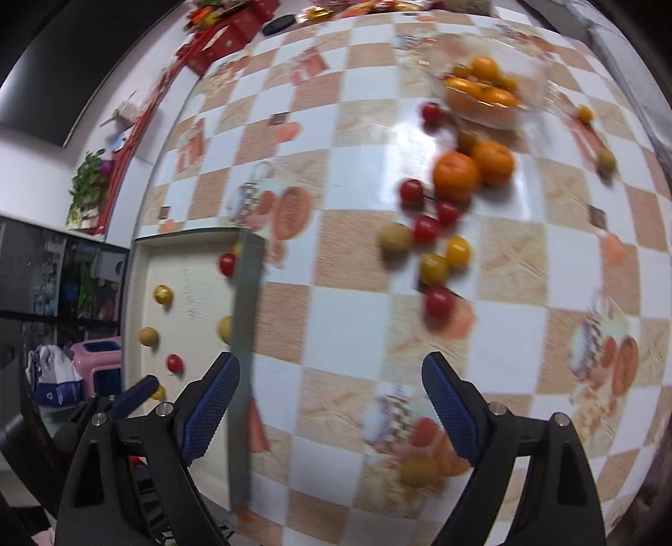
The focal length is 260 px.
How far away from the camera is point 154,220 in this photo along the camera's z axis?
0.308m

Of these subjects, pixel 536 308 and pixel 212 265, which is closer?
pixel 536 308

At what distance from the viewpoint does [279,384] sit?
210mm

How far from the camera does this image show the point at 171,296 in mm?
261

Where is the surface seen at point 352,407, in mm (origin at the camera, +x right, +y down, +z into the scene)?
(17, 94, 186)

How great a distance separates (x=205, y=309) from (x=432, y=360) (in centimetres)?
22.4

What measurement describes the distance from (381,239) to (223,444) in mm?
254

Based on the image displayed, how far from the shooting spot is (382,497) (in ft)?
0.537

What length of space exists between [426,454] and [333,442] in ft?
0.252

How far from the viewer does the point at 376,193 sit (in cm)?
20.0

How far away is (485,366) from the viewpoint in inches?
6.11

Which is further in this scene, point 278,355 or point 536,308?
point 278,355

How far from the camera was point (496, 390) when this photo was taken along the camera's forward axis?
0.149m

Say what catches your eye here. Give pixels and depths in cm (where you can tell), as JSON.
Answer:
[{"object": "clear bowl", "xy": [533, 90]}, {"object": "longan", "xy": [396, 237], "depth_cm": 17.1}]

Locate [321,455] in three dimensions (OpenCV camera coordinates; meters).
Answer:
(-0.007, 0.144, 0.188)

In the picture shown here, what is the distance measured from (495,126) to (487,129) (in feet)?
0.049

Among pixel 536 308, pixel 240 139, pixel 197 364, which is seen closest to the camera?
pixel 536 308

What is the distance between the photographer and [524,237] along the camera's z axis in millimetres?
154
